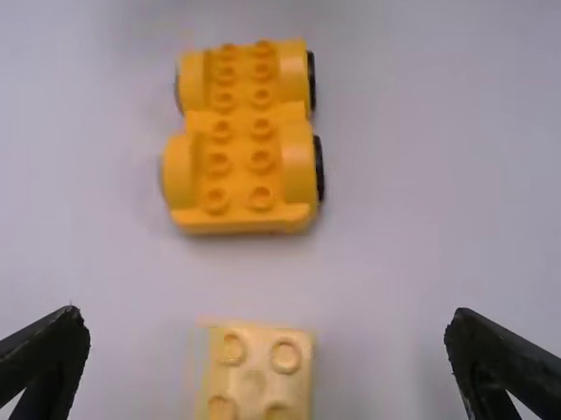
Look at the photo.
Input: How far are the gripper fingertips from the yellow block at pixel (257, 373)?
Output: ~0.019 m
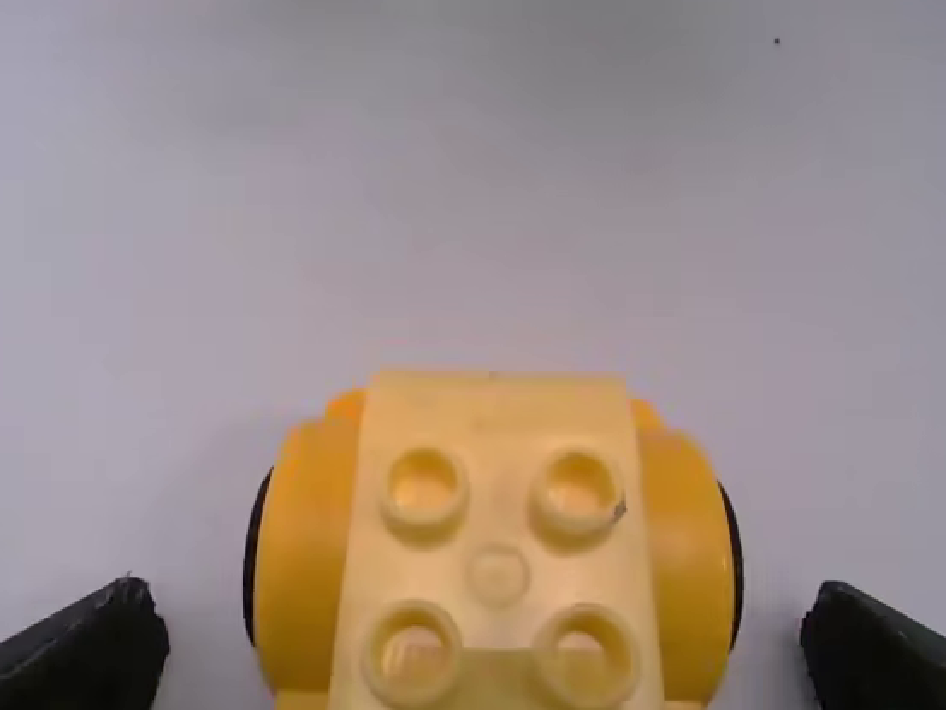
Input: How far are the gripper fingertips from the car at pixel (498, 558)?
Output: ~0.032 m
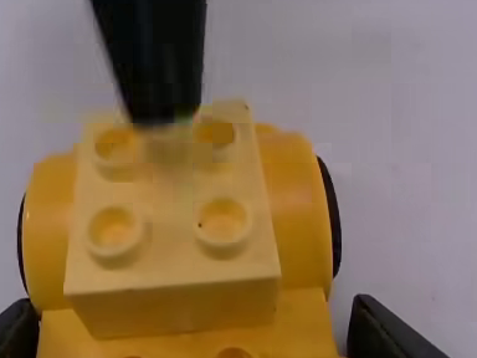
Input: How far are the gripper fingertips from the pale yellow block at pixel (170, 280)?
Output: ~0.029 m
